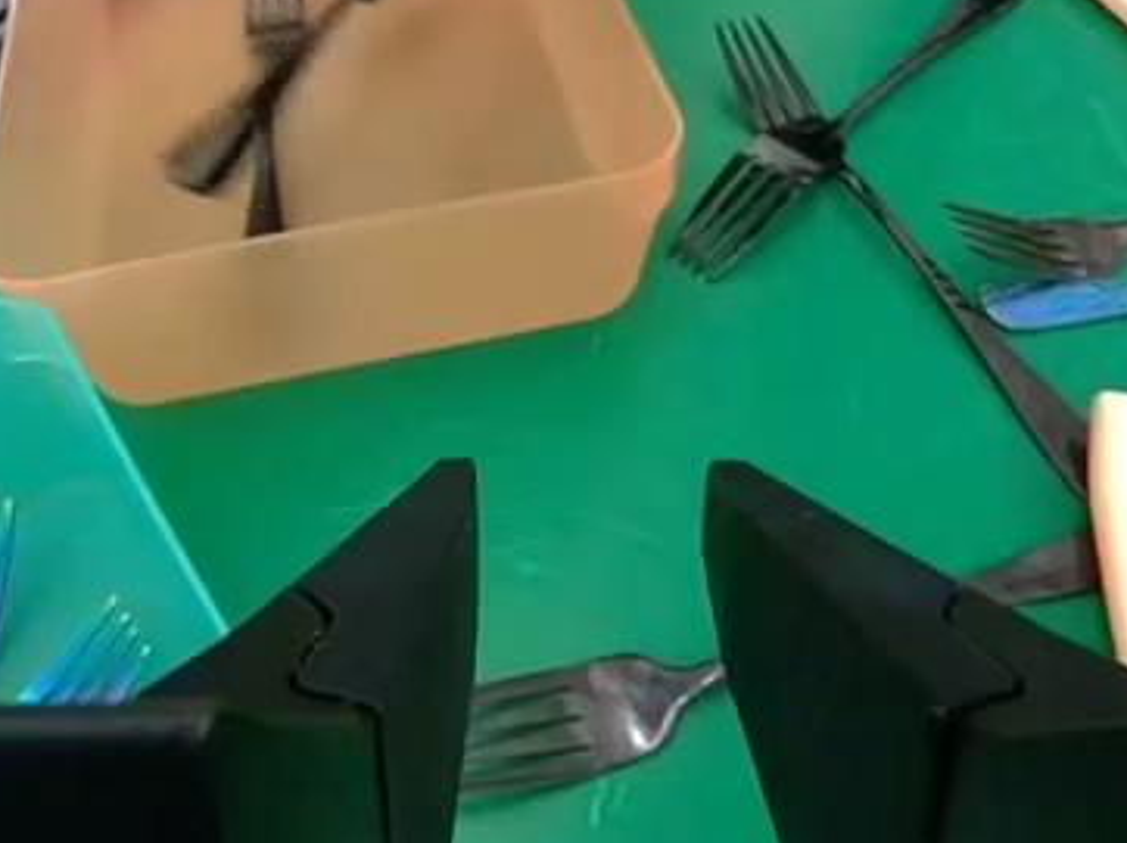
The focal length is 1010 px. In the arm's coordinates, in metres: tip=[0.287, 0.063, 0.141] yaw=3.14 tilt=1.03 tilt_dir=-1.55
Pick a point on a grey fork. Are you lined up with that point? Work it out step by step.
Grey fork: pixel (568, 723)
Where the gripper would land if lowered vertically: (570, 831)
Offset right in the picture ~ 0.000 m
Offset up in the picture ~ 0.023 m
Picture right, in the arm's axes = (cos(yaw), sin(yaw)) = (cos(3.14), sin(3.14)) = (-1.000, 0.002)
Picture up, in the arm's axes = (-sin(yaw), cos(yaw)) = (-0.002, -1.000)
Move = offset right * picture right + offset up * picture up = 0.000 * (-1.000, 0.002) + 0.023 * (-0.002, -1.000) = (0.000, -0.023) m
Target = tip + move = (0.287, 0.063) + (0.000, -0.023) = (0.287, 0.040) m
Length of the move = sqrt(0.000**2 + (-0.023)**2) = 0.023 m
Lined up (within 0.02 m)? 0.023 >= 0.02, so no
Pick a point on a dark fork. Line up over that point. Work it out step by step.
Dark fork: pixel (1072, 247)
Where the gripper would land if lowered vertically: (570, 831)
Offset right in the picture ~ 0.166 m
Offset up in the picture ~ 0.167 m
Picture right, in the arm's axes = (cos(yaw), sin(yaw)) = (cos(3.14), sin(3.14)) = (-1.000, 0.002)
Picture up, in the arm's axes = (-sin(yaw), cos(yaw)) = (-0.002, -1.000)
Move = offset right * picture right + offset up * picture up = 0.166 * (-1.000, 0.002) + 0.167 * (-0.002, -1.000) = (-0.166, -0.167) m
Target = tip + move = (0.287, 0.063) + (-0.166, -0.167) = (0.121, -0.104) m
Length of the move = sqrt((-0.166)**2 + (-0.167)**2) = 0.235 m
Lined up before moving (within 0.02 m)? 0.235 >= 0.02, so no
